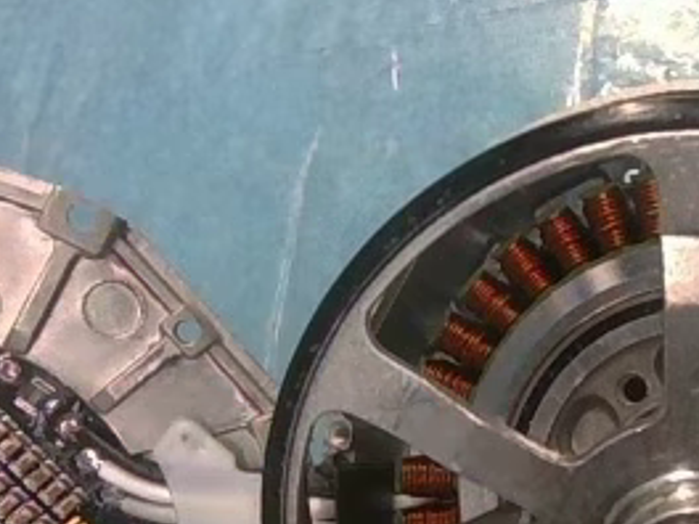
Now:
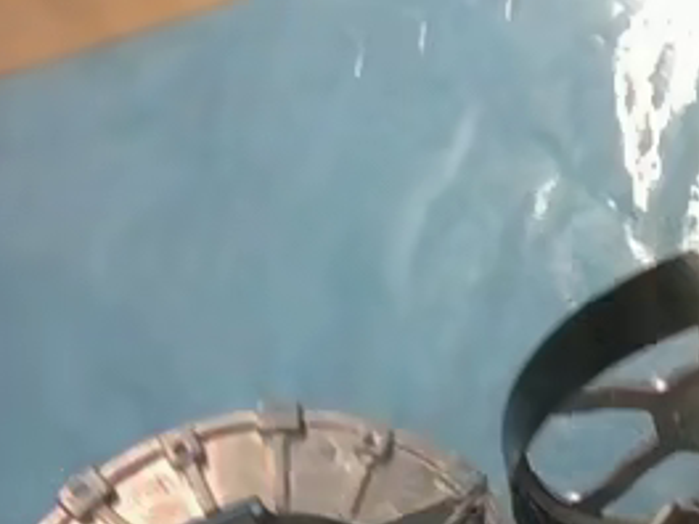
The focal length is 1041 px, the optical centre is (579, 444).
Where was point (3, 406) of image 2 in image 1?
out of view
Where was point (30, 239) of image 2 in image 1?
out of view
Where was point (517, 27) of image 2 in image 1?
out of view
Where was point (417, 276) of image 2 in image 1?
out of view
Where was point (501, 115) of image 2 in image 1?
out of view
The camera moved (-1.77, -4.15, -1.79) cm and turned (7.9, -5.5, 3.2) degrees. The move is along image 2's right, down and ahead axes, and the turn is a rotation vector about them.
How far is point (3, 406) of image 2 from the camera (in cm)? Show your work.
Same point in image 1: out of view, so can't triangulate
Estimated depth ≈ 33.4 cm
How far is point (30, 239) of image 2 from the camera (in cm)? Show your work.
Same point in image 1: out of view, so can't triangulate
Estimated depth ≈ 38.8 cm
